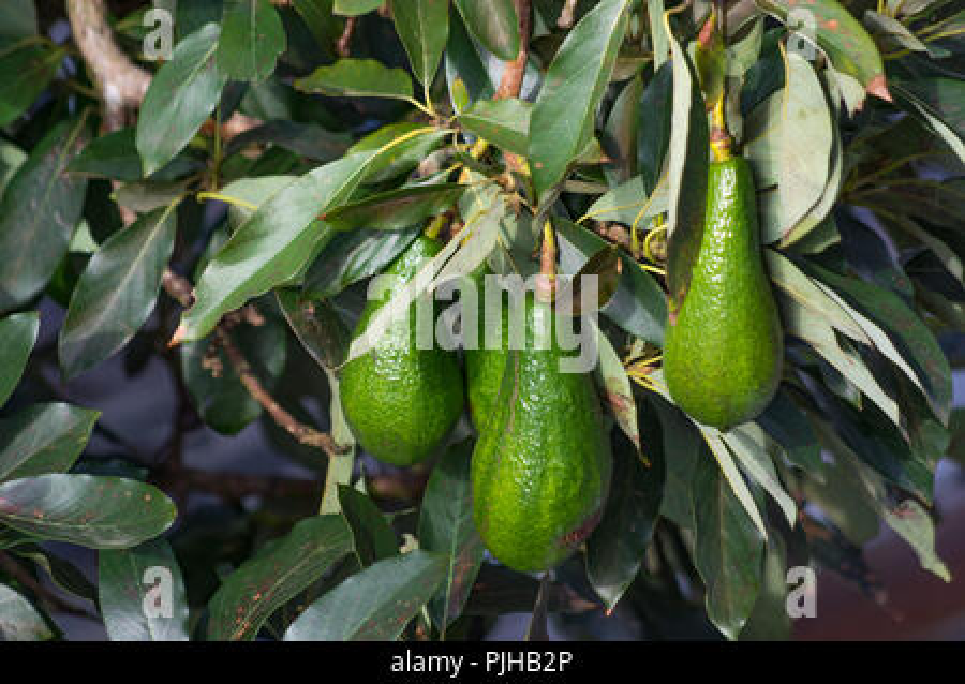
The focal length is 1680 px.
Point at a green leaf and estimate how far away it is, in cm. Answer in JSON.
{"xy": [685, 174], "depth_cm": 81.0}
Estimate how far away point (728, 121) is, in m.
0.90
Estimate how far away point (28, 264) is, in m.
1.16
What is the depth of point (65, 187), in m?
1.18
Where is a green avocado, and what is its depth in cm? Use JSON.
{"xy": [539, 455], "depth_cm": 90.6}
